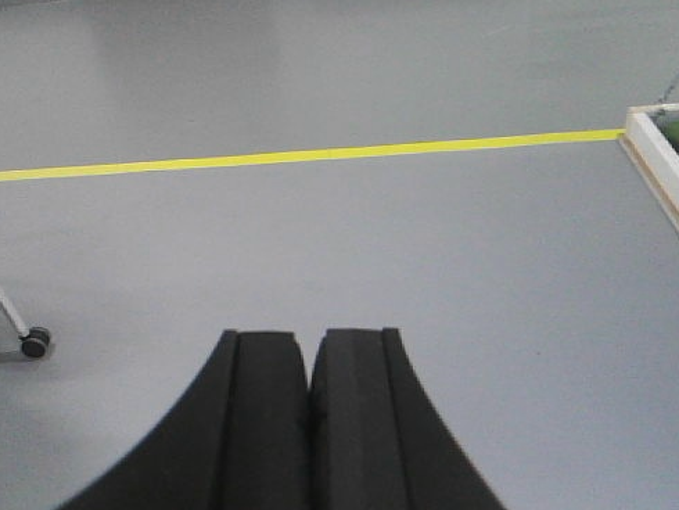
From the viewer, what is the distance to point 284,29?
265.0cm

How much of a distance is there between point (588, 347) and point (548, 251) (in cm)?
27.2

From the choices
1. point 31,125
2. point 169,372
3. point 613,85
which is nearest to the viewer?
point 169,372

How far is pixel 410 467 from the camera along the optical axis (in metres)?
0.10

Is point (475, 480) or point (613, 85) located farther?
point (613, 85)

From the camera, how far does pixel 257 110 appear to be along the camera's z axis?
2.14 m

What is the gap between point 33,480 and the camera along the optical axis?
3.824ft

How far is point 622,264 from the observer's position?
4.737 feet

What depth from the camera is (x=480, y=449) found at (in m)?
1.14

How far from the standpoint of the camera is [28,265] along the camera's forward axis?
1627mm

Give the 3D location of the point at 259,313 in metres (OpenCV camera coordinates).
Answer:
(-0.164, 0.121, 1.423)

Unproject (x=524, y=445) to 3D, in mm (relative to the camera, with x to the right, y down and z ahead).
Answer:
(291, 299, 1136)

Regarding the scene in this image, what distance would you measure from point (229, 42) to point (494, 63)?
3.366 feet

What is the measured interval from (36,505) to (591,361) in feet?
3.15

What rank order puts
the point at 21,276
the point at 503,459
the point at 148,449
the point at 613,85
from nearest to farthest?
the point at 148,449, the point at 503,459, the point at 21,276, the point at 613,85

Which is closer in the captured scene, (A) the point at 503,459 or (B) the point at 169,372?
(A) the point at 503,459

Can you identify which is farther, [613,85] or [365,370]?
[613,85]

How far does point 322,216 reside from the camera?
166.4 cm

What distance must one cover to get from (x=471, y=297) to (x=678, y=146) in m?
0.68

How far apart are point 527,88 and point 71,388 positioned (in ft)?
5.00

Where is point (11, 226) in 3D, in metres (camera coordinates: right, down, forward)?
(-0.847, -0.073, 1.758)

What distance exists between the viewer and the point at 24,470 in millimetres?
1182
